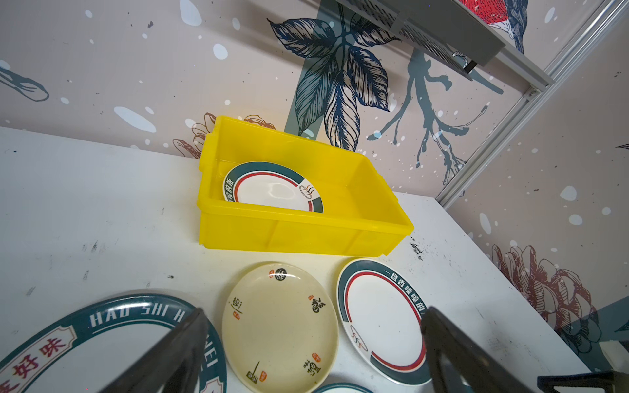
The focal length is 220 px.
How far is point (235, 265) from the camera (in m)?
0.329
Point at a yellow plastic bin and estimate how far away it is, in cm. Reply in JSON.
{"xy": [361, 225], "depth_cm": 36.0}
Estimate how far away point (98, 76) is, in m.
0.361
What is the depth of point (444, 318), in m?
0.083
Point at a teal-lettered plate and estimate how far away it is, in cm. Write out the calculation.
Position in the image: (258, 183)
Edge pixels: (224, 178), (316, 190)
Apparent size = sqrt((316 - 224)^2 + (190 - 178)^2) = 93 px
Physical size ≈ 19.2 cm
Depth = focal length * physical size / apparent size = 220 * 19.2 / 93 = 45.4 cm
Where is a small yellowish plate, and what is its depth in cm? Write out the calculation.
Position in the image: (280, 325)
Edge pixels: (222, 328), (338, 328)
Apparent size = 338 - 222 = 116 px
Physical size ≈ 15.0 cm
Depth = focal length * physical size / apparent size = 220 * 15.0 / 116 = 28.4 cm
